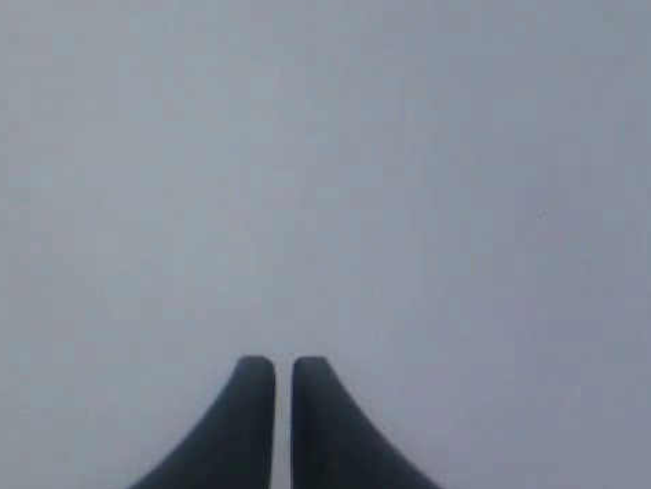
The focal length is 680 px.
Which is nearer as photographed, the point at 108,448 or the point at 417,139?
the point at 108,448

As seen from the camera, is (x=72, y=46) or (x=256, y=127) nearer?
(x=256, y=127)

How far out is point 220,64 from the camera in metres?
0.31

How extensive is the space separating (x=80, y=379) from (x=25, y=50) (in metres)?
0.17

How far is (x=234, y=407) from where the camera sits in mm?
95

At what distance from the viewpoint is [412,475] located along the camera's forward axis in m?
0.08

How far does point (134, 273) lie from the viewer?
0.27 meters

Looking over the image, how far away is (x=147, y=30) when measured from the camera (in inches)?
12.73

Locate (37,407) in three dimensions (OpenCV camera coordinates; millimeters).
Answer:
(-111, 62, 257)

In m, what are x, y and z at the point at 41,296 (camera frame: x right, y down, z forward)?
(-0.117, 0.022, 0.276)

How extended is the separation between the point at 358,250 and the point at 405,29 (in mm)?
107

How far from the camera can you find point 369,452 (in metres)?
0.08

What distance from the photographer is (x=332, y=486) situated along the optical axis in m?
0.07

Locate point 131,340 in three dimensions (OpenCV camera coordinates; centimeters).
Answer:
(-7.6, 3.8, 26.3)

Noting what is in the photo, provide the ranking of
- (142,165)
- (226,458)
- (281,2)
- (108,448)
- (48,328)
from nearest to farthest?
1. (226,458)
2. (108,448)
3. (48,328)
4. (142,165)
5. (281,2)

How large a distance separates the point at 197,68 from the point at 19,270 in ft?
0.39

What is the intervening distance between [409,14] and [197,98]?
0.10m

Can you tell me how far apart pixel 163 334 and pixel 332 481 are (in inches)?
7.81

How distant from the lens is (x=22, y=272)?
0.921 feet

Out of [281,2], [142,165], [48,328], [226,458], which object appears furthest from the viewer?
[281,2]

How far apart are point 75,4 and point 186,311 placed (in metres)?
0.18

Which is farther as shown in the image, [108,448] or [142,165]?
[142,165]

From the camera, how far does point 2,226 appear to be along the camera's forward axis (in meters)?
0.29
